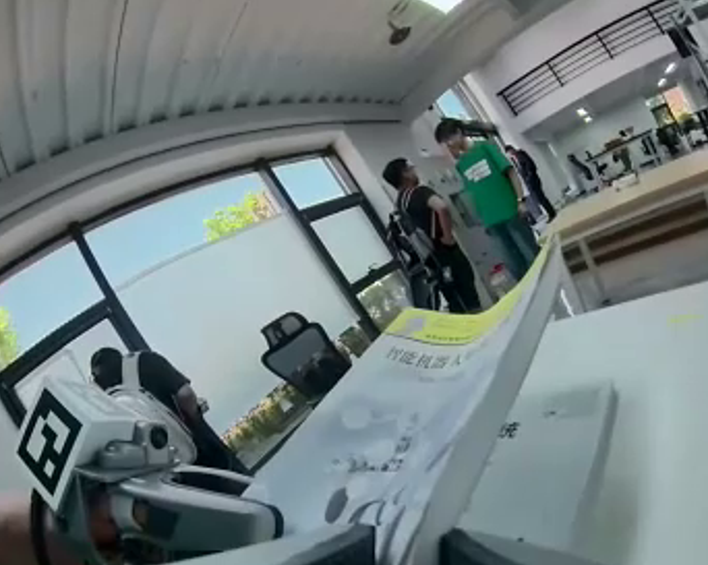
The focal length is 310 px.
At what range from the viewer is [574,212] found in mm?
1441

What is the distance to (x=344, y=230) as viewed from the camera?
325.0cm

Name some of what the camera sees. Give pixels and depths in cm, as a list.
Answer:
- white book [553,437]: 19.0 cm

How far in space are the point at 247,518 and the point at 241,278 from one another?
2.531 meters

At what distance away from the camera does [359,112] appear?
3.562 m

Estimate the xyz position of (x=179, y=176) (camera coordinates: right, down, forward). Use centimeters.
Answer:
(-137.0, -87.7, 244.8)

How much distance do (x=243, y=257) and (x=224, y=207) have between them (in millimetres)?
480

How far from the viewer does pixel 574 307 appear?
1.247 metres

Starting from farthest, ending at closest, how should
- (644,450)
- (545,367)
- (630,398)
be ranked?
(545,367), (630,398), (644,450)

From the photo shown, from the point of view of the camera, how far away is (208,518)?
5.29 inches

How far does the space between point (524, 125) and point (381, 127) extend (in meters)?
3.316

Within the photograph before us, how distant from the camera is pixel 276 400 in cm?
225.4

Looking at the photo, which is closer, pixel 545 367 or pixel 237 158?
pixel 545 367

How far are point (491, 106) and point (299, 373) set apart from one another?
19.757ft

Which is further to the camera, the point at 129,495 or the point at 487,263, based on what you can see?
the point at 487,263

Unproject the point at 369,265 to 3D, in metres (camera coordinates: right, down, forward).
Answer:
(0.154, -0.171, 3.241)

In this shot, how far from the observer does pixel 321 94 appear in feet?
10.237

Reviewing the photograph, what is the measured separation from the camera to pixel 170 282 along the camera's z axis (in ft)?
7.292
